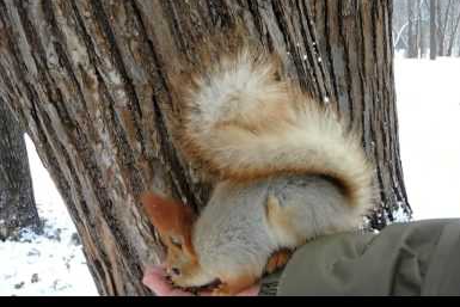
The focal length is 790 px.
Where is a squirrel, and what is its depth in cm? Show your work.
Pixel: (257, 173)
Edges: (221, 293), (278, 59)
Size in pixels = √((278 − 221)² + (293 − 59)²) = 241 px
Actual size ≈ 25.0 cm
Depth = focal length × actual size ÷ size in pixels = 790 × 25.0 ÷ 241 = 82.0 cm
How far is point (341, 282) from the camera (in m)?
0.737
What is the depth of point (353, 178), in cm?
82.9
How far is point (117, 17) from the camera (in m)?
0.822
